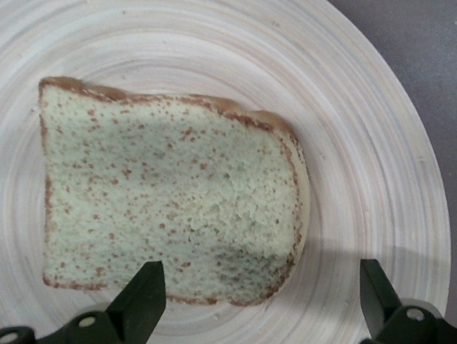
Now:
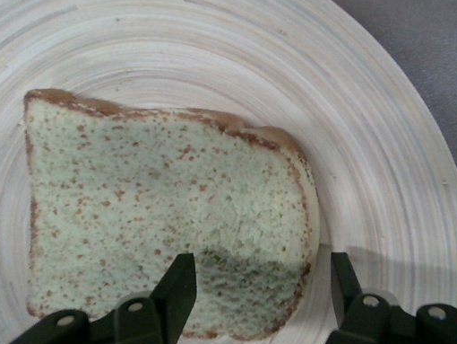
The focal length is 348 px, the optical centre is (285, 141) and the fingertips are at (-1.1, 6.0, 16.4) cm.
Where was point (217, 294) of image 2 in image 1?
[217, 263]
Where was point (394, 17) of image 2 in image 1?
[380, 10]
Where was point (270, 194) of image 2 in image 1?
[264, 171]
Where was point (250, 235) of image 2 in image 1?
[246, 209]
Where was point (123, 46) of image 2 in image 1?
[129, 37]
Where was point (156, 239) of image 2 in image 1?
[160, 214]
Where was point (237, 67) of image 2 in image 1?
[235, 56]
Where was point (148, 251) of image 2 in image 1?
[153, 225]
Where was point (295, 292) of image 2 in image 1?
[287, 261]
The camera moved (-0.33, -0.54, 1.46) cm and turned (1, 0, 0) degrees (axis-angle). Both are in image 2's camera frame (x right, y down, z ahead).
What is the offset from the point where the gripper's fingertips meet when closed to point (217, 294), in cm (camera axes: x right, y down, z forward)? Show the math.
In image 1: (217, 263)
Lens distortion: small
With the camera's turn undone = (217, 263) rotated by (-1, 0, 0) degrees = (217, 270)
Shift in y = 270 - 294 = -24 px
Pixels from centre = 270 - 141 = 129 px
Depth = (focal length · move down - pixels from centre · move ahead) / shift = (348 · (-0.54) - 129 · 1.46) / (-24) = (-187.92 - 188.34) / (-24) = -376.26 / (-24) = 15.7 cm
Right of the camera = (x - centre x) · depth / focal length = (217 - 285) · 15.7 / 348 = -3.1 cm
Down from the camera = (y - centre y) · depth / focal length = (294 - 141) · 15.7 / 348 = 6.9 cm
From the fingertips = (right, down, depth) - fingertips = (-3.1, 6.9, 15.7) - (-1.1, 6.0, 16.4) = (-2.0, 0.9, -0.7) cm
Would closing now pinch that exact spot? maybe
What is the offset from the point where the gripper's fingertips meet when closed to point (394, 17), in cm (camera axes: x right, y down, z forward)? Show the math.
In image 1: (380, 10)
Lens distortion: small
With the camera's turn undone = (380, 10) rotated by (-1, 0, 0) degrees = (379, 17)
Shift in x = 379 - 394 = -15 px
Pixels from centre = 379 - 285 = 94 px
Depth = (focal length · move right - pixels from centre · move ahead) / shift = (348 · (-0.33) - 94 · 1.46) / (-15) = (-114.84 - 137.24) / (-15) = -252.08 / (-15) = 16.8 cm
Right of the camera = (x - centre x) · depth / focal length = (394 - 285) · 16.8 / 348 = 5.3 cm
Down from the camera = (y - centre y) · depth / focal length = (17 - 141) · 16.8 / 348 = -6.0 cm
From the fingertips = (right, down, depth) - fingertips = (5.3, -6.0, 16.8) - (-1.1, 6.0, 16.4) = (6.4, -12.0, 0.4) cm
Would closing now pinch that exact spot? no
